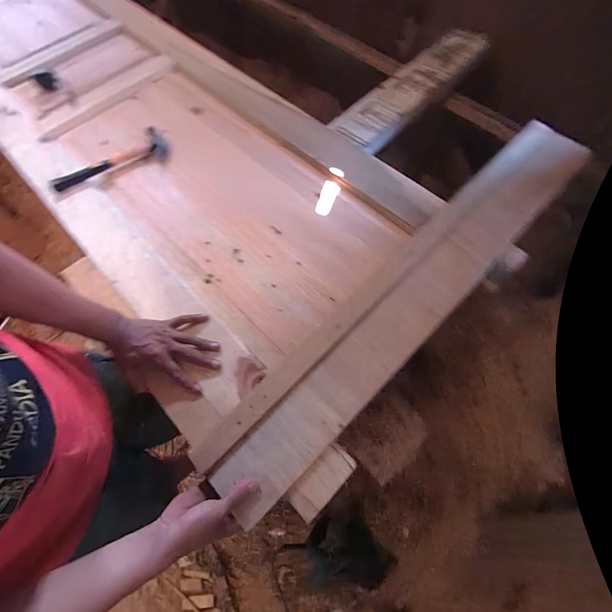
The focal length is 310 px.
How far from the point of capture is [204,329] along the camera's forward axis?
0.552m

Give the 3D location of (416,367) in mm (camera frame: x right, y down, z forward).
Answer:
(319, 176, 888)

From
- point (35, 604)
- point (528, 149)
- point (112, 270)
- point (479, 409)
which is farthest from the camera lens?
point (479, 409)

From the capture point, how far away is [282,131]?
0.818m

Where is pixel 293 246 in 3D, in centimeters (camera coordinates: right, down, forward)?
(-2.6, -12.2, 63.2)

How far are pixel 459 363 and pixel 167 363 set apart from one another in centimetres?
73.7

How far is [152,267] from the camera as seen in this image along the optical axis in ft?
2.036

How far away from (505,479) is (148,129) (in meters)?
1.264

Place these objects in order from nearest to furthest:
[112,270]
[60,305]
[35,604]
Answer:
1. [35,604]
2. [60,305]
3. [112,270]

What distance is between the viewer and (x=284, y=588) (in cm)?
104.4

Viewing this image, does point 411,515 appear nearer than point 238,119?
No

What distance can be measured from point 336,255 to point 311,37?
4.095 ft

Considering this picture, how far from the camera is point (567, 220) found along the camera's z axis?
110.3 cm

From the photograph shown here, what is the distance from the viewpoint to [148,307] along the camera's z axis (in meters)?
0.572

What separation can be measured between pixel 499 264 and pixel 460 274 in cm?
8.4

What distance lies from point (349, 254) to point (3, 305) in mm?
523

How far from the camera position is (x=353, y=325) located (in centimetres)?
53.8

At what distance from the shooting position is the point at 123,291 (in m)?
0.598

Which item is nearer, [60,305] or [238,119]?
[60,305]

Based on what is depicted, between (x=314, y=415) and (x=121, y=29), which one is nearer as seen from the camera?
(x=314, y=415)

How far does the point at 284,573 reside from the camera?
1056mm

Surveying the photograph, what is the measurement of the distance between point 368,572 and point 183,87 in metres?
1.567

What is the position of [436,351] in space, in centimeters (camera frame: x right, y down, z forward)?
(37.1, 12.9, 88.2)
